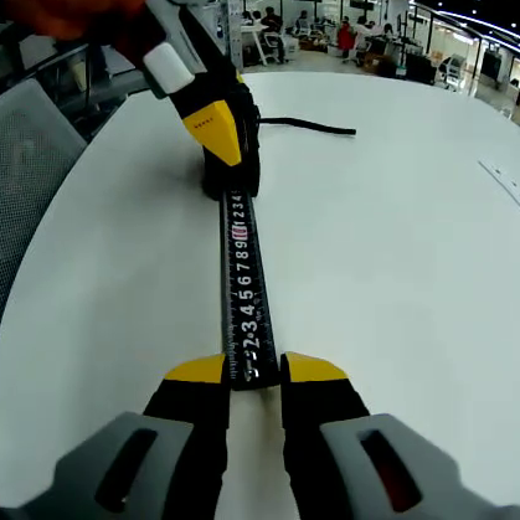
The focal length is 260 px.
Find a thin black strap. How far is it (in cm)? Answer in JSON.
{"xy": [292, 122], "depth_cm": 32.1}
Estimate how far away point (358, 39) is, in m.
3.766
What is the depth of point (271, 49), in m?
3.639
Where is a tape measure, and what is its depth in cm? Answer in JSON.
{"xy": [247, 334], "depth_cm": 12.2}
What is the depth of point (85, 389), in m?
0.111
